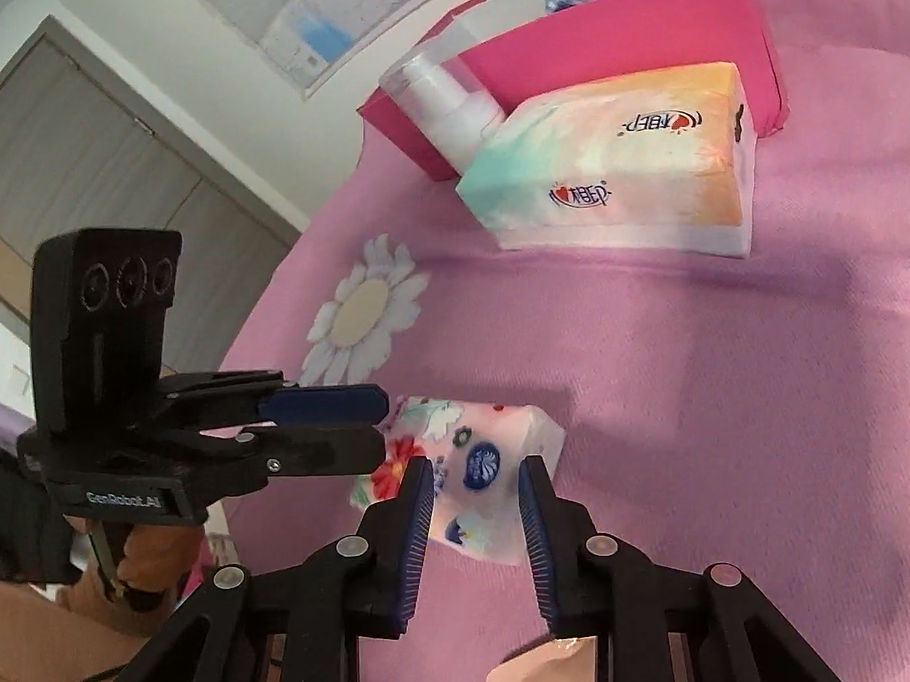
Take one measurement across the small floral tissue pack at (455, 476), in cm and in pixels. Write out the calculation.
Actual span ≈ 5.0 cm
Endpoints: (435, 540), (479, 402)
Apparent span = √((479 − 435)² + (540 − 402)²) = 145 px
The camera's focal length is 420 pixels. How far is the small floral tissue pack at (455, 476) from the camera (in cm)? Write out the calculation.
Depth = focal length × actual span / apparent span = 420 × 5.0 / 145 = 14.5 cm
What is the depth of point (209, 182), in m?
1.12
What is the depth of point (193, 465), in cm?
10.6
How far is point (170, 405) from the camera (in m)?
0.15
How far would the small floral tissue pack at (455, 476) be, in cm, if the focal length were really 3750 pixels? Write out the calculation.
Depth = focal length × actual span / apparent span = 3750 × 5.0 / 145 = 129.3 cm
